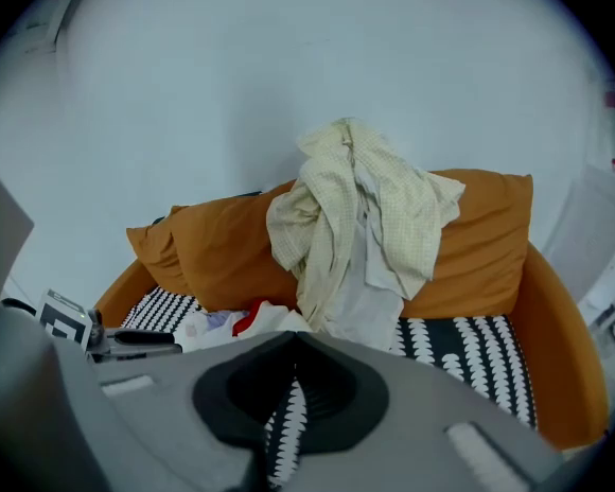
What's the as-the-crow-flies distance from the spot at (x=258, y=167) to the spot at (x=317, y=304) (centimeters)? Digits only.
42.7
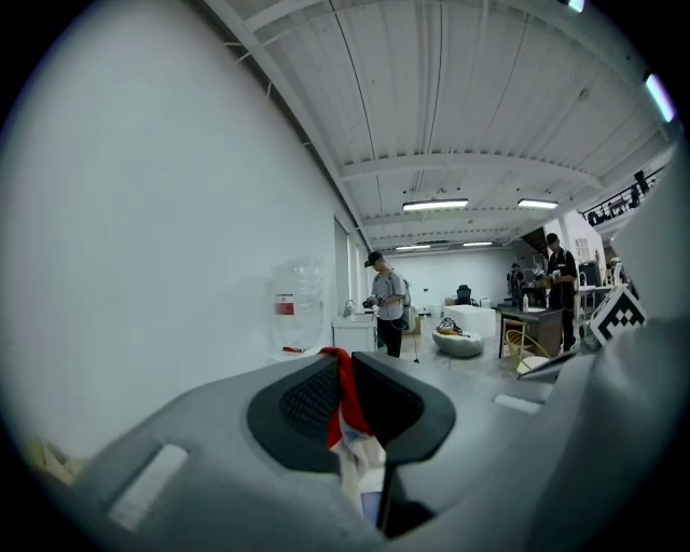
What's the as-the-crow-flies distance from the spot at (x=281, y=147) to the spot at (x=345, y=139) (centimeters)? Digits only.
91.4
